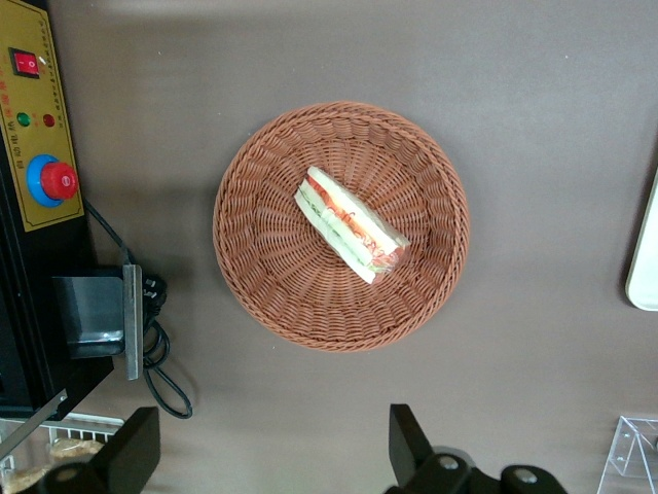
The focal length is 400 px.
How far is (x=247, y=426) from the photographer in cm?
61.0

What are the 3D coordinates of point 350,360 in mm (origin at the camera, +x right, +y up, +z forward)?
(26, -154, 565)

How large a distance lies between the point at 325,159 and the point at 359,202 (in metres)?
0.086

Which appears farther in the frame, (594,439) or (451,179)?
(594,439)

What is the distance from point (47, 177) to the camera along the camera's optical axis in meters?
0.426

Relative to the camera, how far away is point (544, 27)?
0.431 m

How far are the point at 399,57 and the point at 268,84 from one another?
15.3 cm

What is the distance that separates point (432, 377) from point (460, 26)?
44.5cm

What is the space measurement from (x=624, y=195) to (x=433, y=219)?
23.3cm

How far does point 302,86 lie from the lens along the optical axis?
463mm

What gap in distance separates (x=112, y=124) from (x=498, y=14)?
18.34 inches

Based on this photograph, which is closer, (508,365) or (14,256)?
(14,256)

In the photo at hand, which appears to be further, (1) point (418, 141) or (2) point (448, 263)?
(2) point (448, 263)

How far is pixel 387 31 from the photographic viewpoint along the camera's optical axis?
44.1cm

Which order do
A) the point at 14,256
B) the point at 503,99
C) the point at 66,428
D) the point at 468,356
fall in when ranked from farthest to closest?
1. the point at 66,428
2. the point at 468,356
3. the point at 503,99
4. the point at 14,256

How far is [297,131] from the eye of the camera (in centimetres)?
43.9

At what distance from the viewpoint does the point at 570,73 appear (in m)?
0.442

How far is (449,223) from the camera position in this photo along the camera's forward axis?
0.451 metres

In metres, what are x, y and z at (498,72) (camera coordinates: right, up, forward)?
(0.187, 0.202, 0.447)

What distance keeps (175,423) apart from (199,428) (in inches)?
1.55

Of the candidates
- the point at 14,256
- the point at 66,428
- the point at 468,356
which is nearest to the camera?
the point at 14,256

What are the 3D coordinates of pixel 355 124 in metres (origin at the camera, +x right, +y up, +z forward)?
(0.025, 0.139, 0.431)

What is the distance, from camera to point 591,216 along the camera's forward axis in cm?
48.7
